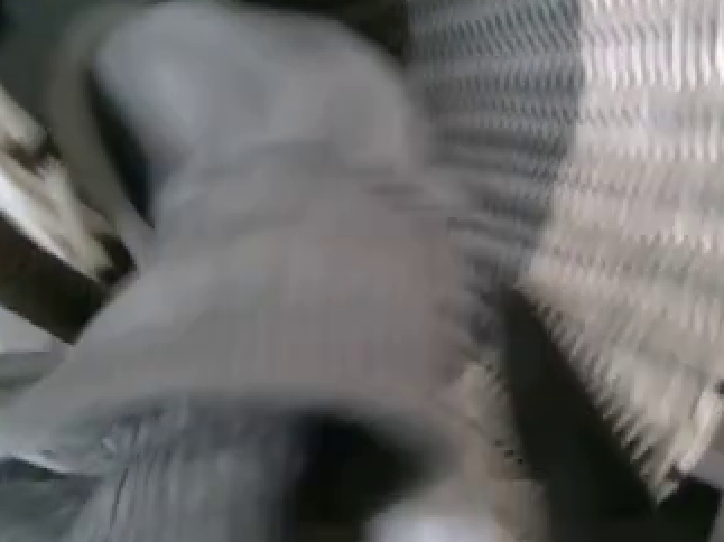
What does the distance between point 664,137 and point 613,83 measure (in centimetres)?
4.5

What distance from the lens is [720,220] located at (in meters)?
0.335

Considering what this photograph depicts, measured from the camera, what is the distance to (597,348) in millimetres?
367

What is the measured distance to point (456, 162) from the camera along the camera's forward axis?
1.603 feet

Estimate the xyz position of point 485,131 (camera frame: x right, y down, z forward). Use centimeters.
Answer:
(7.9, -9.0, 47.0)

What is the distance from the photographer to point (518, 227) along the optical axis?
1.435 ft

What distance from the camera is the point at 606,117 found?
15.55 inches

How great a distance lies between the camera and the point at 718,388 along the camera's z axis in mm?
314

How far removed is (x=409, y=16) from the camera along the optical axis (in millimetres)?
514

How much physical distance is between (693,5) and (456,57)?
0.569ft

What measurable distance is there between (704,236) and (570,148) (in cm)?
10.2

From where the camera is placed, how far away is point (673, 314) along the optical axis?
34.3cm

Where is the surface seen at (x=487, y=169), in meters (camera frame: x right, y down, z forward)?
(0.080, -0.065, 0.466)

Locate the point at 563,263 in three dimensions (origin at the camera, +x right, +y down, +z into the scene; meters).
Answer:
(0.114, -0.004, 0.406)

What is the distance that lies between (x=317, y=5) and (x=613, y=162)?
0.872 feet

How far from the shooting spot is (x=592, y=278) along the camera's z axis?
386mm

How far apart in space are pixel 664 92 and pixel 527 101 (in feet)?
0.304
